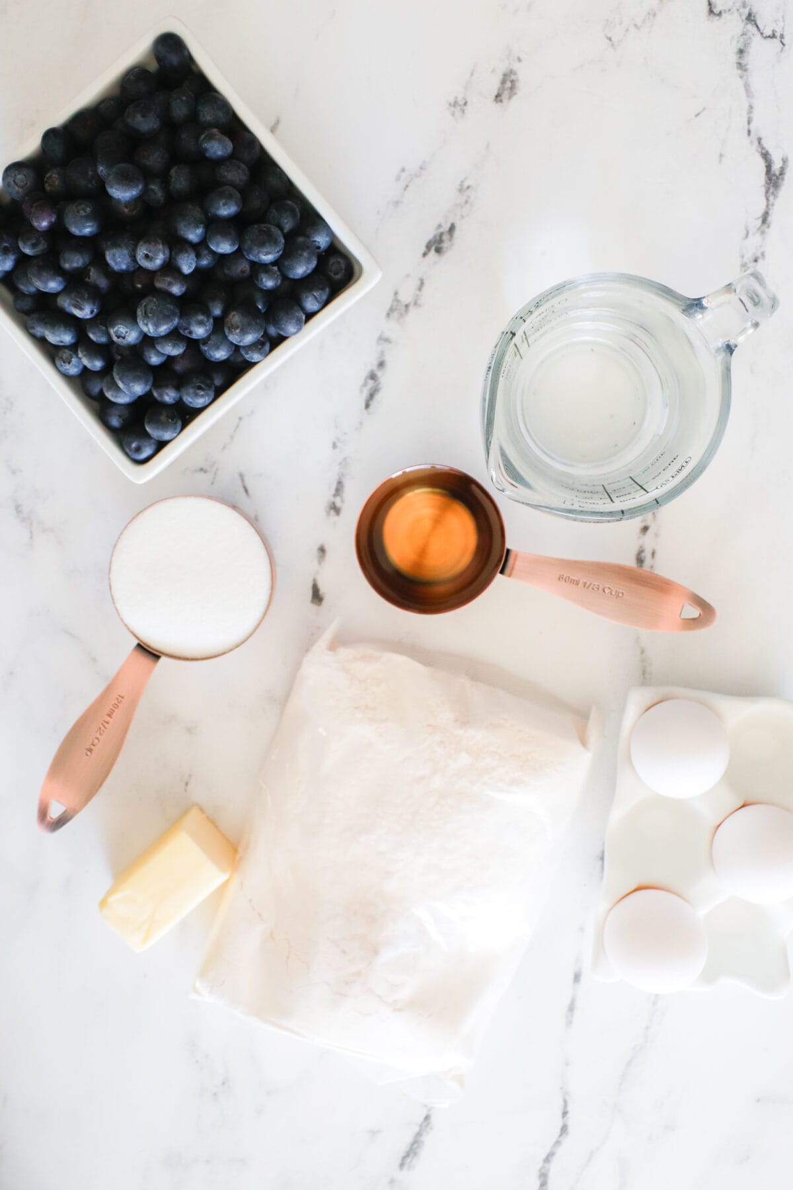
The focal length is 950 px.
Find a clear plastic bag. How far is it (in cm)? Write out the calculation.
Position in the image: (395, 863)
Opposite edges: (334, 1048), (455, 674)
Size in pixels = √((455 − 334)² + (1048 − 674)²) = 393 px
True size ≈ 17.1 cm
Distance from the camera = focal length × true size / size in pixels = 950 × 17.1 / 393 = 41.3 cm
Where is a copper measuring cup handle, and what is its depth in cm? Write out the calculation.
Position in the image: (615, 590)
Opposite edges: (505, 562), (715, 619)
Size in pixels = √((715 − 505)² + (619 − 562)²) = 218 px
True size ≈ 9.2 cm
Distance from the camera = focal length × true size / size in pixels = 950 × 9.2 / 218 = 40.1 cm
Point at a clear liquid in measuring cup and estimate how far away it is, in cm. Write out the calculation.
Position in the image: (598, 398)
Opposite edges: (515, 496), (684, 299)
Size in pixels = √((684 − 515)² + (496 − 299)²) = 260 px
True size ≈ 10.7 cm
Distance from the camera = focal length × true size / size in pixels = 950 × 10.7 / 260 = 39.1 cm
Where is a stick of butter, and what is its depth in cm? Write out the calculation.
Position in the image: (168, 880)
Opposite edges: (117, 932), (218, 830)
Size in pixels = √((218 − 117)² + (932 − 830)²) = 144 px
True size ≈ 6.3 cm
Distance from the camera = focal length × true size / size in pixels = 950 × 6.3 / 144 = 41.6 cm
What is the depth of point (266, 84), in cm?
40.3
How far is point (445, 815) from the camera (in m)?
0.410
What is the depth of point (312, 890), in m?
0.411
